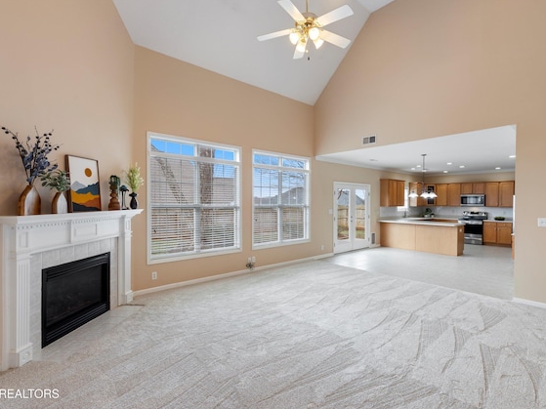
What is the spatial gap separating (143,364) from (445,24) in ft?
20.7

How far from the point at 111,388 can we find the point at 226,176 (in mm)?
3702

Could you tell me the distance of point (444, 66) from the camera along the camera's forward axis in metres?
4.46

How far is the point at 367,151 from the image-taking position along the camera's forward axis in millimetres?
6100

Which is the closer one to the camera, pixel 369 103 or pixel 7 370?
pixel 7 370

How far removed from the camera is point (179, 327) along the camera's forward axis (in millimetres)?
3201

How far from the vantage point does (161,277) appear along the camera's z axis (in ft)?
14.9

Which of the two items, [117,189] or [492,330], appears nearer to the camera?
[492,330]

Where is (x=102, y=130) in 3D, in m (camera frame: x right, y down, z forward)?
(-2.19, -0.96, 3.61)

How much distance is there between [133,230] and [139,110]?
1.86 m

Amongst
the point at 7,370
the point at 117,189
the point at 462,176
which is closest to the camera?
the point at 7,370

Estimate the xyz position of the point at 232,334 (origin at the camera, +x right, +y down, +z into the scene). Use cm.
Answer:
(-43, 142, 301)

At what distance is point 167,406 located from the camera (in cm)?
196

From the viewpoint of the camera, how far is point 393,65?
5.16 meters

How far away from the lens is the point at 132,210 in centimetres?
388

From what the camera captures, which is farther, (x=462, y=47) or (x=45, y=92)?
(x=462, y=47)

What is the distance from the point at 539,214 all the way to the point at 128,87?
6.13 meters

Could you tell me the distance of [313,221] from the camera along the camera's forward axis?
6.77m

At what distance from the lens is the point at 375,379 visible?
7.18ft

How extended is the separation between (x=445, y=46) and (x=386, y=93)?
1.15m

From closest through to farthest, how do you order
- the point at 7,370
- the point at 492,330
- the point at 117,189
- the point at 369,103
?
the point at 7,370 < the point at 492,330 < the point at 117,189 < the point at 369,103

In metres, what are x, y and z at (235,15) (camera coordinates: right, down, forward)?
(-0.59, -3.03, 4.39)

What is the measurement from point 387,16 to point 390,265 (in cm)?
517
